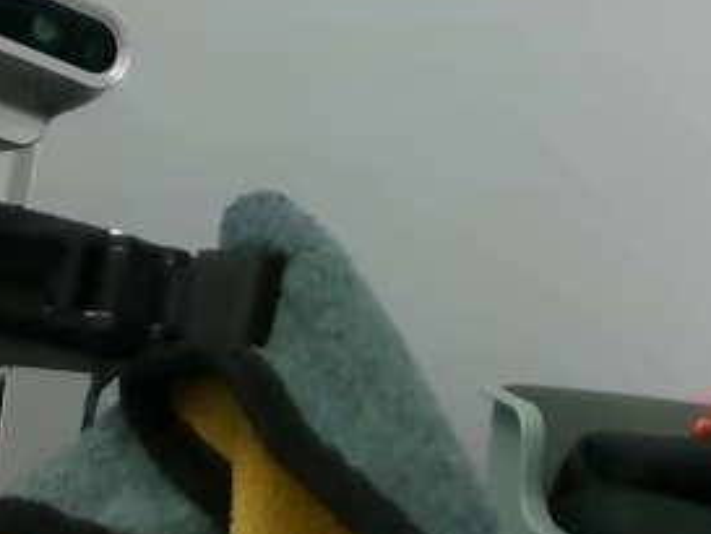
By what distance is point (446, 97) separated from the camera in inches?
30.11

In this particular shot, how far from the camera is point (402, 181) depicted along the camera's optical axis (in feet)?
2.51

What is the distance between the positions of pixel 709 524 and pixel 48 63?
0.23 m

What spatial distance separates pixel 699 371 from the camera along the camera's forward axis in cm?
82.4

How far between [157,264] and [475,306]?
0.50 meters

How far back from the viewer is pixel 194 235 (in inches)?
29.31

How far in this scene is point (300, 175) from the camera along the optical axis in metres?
0.75

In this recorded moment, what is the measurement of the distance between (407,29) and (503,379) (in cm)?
18.1

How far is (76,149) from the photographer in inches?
28.59

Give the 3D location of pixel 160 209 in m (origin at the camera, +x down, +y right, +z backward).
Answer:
(-0.027, -0.091, -0.739)

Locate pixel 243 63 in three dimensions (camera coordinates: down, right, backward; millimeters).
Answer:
(-94, -52, -737)

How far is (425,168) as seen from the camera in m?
0.77

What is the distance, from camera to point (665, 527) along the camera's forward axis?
1.560 feet

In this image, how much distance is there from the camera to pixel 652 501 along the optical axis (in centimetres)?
49.5

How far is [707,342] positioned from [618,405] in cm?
19.8

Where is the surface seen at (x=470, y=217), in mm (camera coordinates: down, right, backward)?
(-24, 57, -777)

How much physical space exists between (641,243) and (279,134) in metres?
0.20

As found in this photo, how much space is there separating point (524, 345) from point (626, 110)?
5.03 inches
